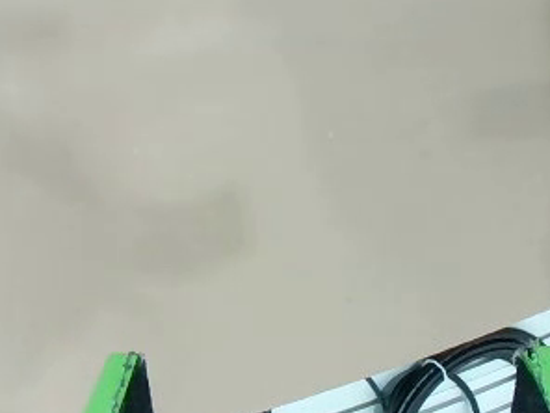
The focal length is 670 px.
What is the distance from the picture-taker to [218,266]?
13.10 inches

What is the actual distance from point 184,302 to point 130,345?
0.036 meters

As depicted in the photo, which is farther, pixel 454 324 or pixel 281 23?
pixel 454 324

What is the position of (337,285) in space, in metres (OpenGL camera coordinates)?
(0.032, -0.041, -0.349)

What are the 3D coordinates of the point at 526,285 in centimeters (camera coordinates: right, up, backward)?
(14.9, -4.8, -37.8)

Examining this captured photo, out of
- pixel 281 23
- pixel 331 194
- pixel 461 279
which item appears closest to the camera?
pixel 281 23

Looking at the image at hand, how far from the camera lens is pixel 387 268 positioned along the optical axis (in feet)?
1.159

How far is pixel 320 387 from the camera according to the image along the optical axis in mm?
364

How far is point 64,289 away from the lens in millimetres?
319

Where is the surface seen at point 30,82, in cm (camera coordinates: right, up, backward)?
(-11.2, 5.6, -29.0)

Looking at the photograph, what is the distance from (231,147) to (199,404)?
0.459 feet

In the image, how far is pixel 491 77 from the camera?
1.108 ft

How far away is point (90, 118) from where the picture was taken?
30.0 cm

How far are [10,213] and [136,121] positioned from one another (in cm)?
7.5

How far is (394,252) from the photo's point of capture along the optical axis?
35.1 centimetres

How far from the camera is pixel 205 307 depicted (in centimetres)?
33.7

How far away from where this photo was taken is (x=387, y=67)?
0.324m

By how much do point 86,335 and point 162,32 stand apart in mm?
154

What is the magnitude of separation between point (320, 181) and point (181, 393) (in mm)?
134

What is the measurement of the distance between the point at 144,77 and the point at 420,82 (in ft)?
0.450

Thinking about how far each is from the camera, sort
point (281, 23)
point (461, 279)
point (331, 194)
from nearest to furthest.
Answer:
point (281, 23) < point (331, 194) < point (461, 279)

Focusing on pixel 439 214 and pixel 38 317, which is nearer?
pixel 38 317

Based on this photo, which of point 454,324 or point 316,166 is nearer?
point 316,166
